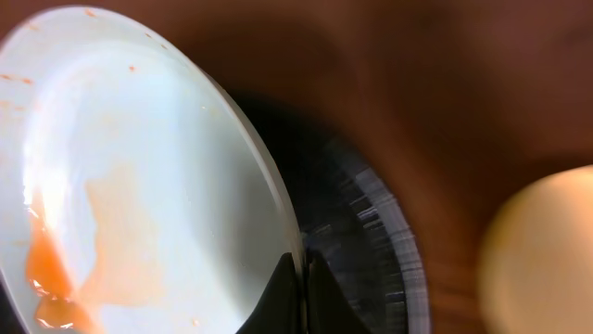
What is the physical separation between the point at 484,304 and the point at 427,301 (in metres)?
0.050

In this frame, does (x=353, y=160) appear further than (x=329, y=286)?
Yes

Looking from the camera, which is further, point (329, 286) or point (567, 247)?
point (567, 247)

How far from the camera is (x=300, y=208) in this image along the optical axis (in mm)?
245

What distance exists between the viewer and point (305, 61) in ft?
0.842

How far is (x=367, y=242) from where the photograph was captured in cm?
24.9

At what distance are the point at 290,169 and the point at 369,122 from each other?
7.9 centimetres

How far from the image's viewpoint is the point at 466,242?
256mm

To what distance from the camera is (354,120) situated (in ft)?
0.841

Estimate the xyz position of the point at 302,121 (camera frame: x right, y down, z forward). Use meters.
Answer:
(0.007, -0.037, 0.252)

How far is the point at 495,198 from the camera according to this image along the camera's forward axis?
10.27 inches

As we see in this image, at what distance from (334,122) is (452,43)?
13.1cm

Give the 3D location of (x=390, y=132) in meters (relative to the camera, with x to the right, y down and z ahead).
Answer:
(0.083, -0.029, 0.258)

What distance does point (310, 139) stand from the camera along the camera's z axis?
0.252 m

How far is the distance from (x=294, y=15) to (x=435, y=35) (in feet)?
0.416

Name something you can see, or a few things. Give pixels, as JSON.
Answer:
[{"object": "plate", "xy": [131, 186]}]

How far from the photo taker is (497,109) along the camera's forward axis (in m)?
0.266
